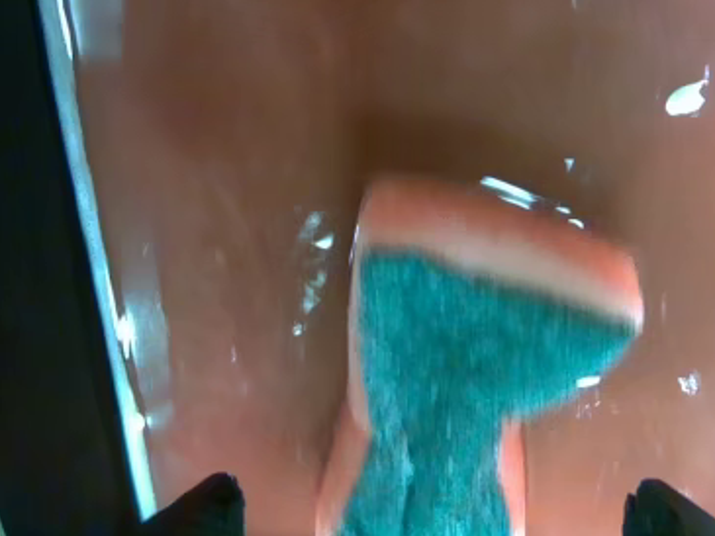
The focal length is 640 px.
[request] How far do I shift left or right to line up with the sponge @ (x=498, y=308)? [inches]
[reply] right 0.4
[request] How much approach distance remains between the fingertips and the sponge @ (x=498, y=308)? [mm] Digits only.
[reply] 26
